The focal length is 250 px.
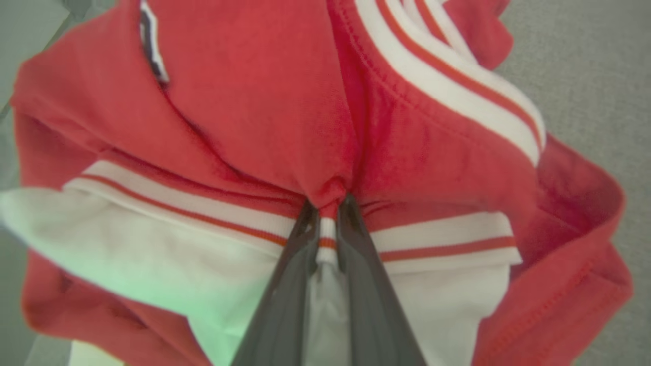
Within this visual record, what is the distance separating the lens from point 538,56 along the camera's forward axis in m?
0.111

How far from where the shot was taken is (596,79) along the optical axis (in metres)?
0.113

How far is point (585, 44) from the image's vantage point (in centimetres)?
11.8

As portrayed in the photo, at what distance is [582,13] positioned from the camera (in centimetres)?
12.6
